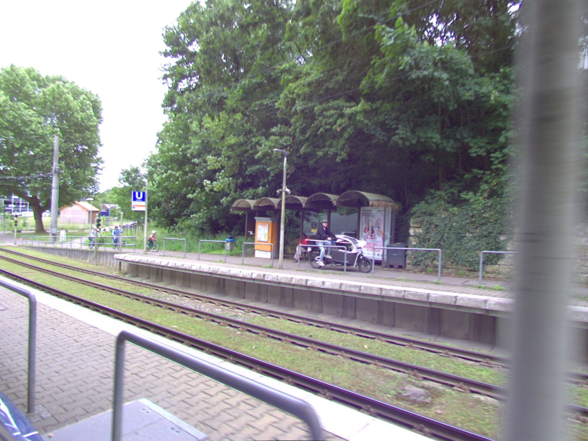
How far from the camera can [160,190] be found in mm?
28449

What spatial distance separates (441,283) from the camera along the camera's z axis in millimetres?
9806

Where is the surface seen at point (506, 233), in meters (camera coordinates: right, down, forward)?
(6.17, 0.36, 10.70)

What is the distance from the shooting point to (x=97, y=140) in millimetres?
49884

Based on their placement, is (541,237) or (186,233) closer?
(541,237)

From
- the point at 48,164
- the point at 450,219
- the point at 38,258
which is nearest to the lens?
the point at 450,219

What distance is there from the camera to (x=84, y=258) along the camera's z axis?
2455 cm

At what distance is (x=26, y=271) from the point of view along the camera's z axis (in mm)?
22108

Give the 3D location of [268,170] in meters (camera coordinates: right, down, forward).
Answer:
(-1.33, -2.53, 19.16)

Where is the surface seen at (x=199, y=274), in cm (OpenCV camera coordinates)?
(-373, 207, 1439)

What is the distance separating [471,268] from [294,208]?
7.57m

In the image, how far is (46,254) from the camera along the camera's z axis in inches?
1178

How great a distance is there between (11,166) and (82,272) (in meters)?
42.4

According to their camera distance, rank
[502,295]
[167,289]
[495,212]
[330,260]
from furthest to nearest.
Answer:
[167,289] → [330,260] → [495,212] → [502,295]

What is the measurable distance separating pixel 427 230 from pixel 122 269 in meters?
16.7

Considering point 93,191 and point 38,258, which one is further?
point 93,191

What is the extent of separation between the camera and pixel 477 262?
36.5 ft

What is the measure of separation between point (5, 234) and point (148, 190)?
45.8 meters

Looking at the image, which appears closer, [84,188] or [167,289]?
[167,289]

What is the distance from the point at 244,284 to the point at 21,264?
2199 centimetres

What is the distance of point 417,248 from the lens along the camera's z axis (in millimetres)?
12365

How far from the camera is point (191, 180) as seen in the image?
21.8 metres

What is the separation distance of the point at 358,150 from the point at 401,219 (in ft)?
11.6
